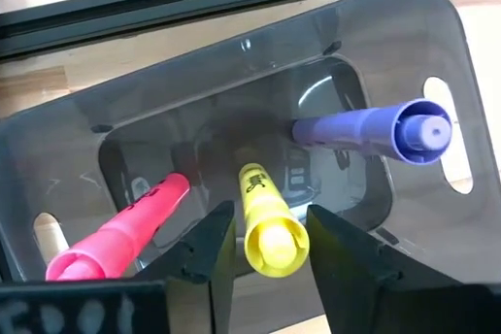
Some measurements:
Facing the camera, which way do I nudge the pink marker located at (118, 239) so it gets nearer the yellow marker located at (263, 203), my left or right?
left
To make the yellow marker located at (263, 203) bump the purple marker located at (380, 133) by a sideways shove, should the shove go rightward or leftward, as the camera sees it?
rightward
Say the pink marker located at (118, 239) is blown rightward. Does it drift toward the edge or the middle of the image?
the middle
